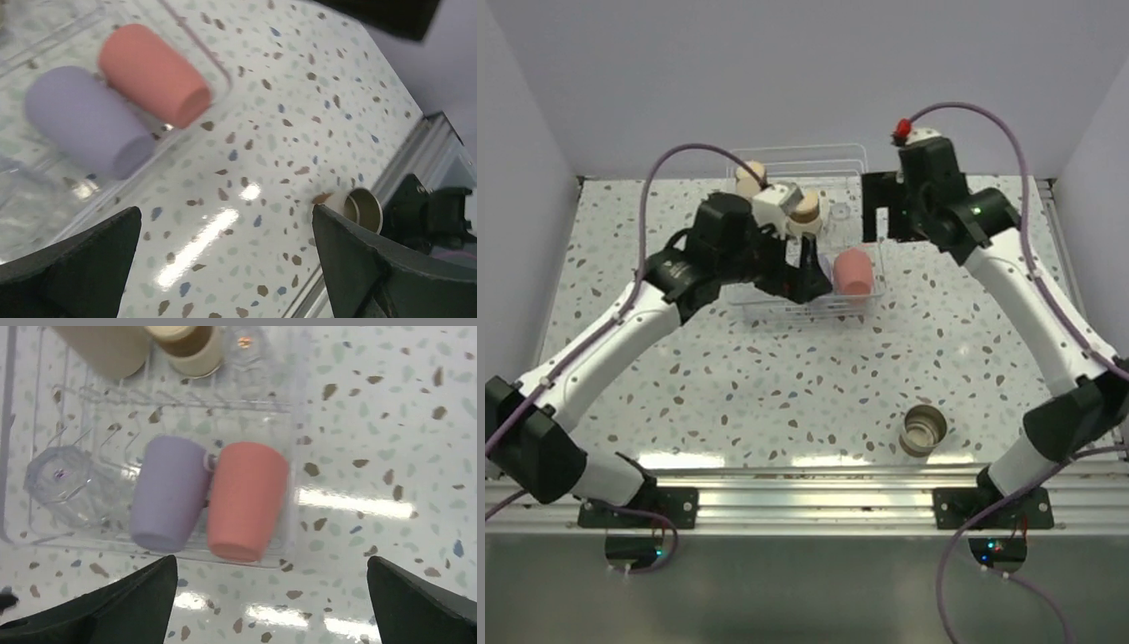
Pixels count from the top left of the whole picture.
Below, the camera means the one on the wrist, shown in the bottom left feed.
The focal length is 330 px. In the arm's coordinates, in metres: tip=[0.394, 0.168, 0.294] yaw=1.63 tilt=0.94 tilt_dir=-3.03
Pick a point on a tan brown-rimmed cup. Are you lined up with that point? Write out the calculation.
Tan brown-rimmed cup: at (188, 340)
Spot straight below the gripper: (290, 551)
Offset right in the picture: about -0.098 m
Offset up in the picture: about 0.217 m
Picture right, in the arm's axes = (cos(yaw), sin(yaw)) = (cos(1.63), sin(1.63)) = (-0.059, 0.998)
Picture up, in the arm's axes = (-sin(yaw), cos(yaw)) = (-0.998, -0.059)
Move = offset right * picture right + offset up * picture up = -0.098 * (-0.059, 0.998) + 0.217 * (-0.998, -0.059) = (-0.211, -0.111) m
Goal = tip + move = (0.394, 0.168) + (-0.211, -0.111) = (0.183, 0.057) m
Length of the move = sqrt((-0.211)^2 + (-0.111)^2) = 0.238 m
Lined up (within 0.02 m)? 0.238 >= 0.02, so no
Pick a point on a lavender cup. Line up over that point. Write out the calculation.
Lavender cup: at (169, 491)
Spot straight below the gripper: (290, 551)
Offset right in the picture: about -0.112 m
Offset up in the picture: about 0.061 m
Picture right, in the arm's axes = (cos(yaw), sin(yaw)) = (cos(1.63), sin(1.63)) = (-0.059, 0.998)
Picture up, in the arm's axes = (-sin(yaw), cos(yaw)) = (-0.998, -0.059)
Move = offset right * picture right + offset up * picture up = -0.112 * (-0.059, 0.998) + 0.061 * (-0.998, -0.059) = (-0.054, -0.115) m
Goal = tip + move = (0.394, 0.168) + (-0.054, -0.115) = (0.340, 0.053) m
Length of the move = sqrt((-0.054)^2 + (-0.115)^2) = 0.127 m
Lined up to begin with (within 0.02 m)? 0.127 >= 0.02, so no
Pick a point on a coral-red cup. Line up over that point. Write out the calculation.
Coral-red cup: at (245, 498)
Spot straight below the gripper: (290, 551)
Offset right in the picture: about -0.038 m
Offset up in the picture: about 0.052 m
Picture right, in the arm's axes = (cos(yaw), sin(yaw)) = (cos(1.63), sin(1.63)) = (-0.059, 0.998)
Picture up, in the arm's axes = (-sin(yaw), cos(yaw)) = (-0.998, -0.059)
Move = offset right * picture right + offset up * picture up = -0.038 * (-0.059, 0.998) + 0.052 * (-0.998, -0.059) = (-0.050, -0.041) m
Goal = tip + move = (0.394, 0.168) + (-0.050, -0.041) = (0.344, 0.127) m
Length of the move = sqrt((-0.050)^2 + (-0.041)^2) = 0.065 m
Lined up to begin with (within 0.02 m)? 0.065 >= 0.02, so no
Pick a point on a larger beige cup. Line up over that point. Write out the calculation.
Larger beige cup: at (100, 340)
Spot straight below the gripper: (290, 551)
Offset right in the picture: about -0.200 m
Offset up in the picture: about 0.229 m
Picture right, in the arm's axes = (cos(yaw), sin(yaw)) = (cos(1.63), sin(1.63)) = (-0.059, 0.998)
Picture up, in the arm's axes = (-sin(yaw), cos(yaw)) = (-0.998, -0.059)
Move = offset right * picture right + offset up * picture up = -0.200 * (-0.059, 0.998) + 0.229 * (-0.998, -0.059) = (-0.217, -0.213) m
Goal = tip + move = (0.394, 0.168) + (-0.217, -0.213) = (0.177, -0.045) m
Length of the move = sqrt((-0.217)^2 + (-0.213)^2) = 0.304 m
Lined up to begin with (within 0.02 m)? 0.304 >= 0.02, so no
